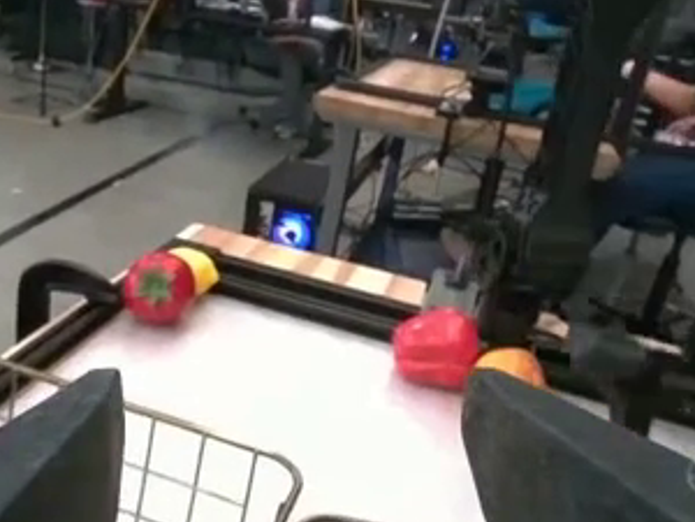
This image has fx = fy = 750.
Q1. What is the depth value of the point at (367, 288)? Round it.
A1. Around 87 centimetres.

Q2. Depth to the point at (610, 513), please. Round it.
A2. Around 8 centimetres.

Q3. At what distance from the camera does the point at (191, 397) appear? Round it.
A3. Around 63 centimetres.

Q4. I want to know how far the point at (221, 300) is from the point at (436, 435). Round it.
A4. Around 28 centimetres.

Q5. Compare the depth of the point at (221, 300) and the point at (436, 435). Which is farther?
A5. The point at (221, 300).

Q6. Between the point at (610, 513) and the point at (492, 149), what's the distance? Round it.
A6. Around 193 centimetres.

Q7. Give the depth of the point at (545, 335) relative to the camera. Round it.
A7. Around 78 centimetres.

